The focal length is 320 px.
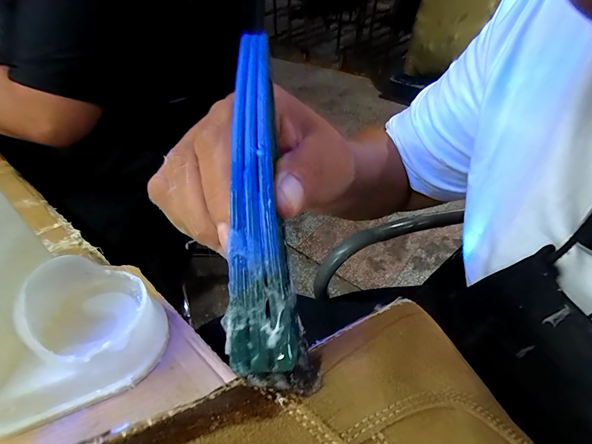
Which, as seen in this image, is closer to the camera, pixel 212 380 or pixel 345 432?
pixel 345 432

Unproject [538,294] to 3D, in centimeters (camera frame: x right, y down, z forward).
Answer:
(13.7, 4.1, 18.0)

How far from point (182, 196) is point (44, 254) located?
218 mm

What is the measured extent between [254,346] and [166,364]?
0.21m

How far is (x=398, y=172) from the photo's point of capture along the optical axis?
338mm

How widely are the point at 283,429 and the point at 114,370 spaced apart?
0.687 feet

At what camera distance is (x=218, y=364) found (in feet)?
0.93

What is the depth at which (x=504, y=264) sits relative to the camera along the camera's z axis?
22.3 centimetres

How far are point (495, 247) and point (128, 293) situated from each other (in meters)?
0.31

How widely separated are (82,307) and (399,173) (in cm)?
32.9

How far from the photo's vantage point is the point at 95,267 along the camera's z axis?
0.921 ft

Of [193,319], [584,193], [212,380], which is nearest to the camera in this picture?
[584,193]

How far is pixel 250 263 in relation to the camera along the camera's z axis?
0.360 feet

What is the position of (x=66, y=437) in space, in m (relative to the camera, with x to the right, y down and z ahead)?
(-0.177, 0.166, 0.245)

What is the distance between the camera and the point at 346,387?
0.387 ft

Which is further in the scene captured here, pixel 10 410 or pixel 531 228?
pixel 10 410

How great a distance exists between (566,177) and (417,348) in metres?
0.14

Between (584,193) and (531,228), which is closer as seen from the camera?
(584,193)

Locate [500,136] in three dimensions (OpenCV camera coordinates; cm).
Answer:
(14.7, -6.1, 22.8)

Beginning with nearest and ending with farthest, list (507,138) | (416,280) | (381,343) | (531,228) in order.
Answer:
(381,343), (531,228), (507,138), (416,280)

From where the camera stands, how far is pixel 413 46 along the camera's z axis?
7.900 feet

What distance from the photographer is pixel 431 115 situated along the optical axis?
284 millimetres

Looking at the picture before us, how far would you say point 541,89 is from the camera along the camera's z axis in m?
0.20
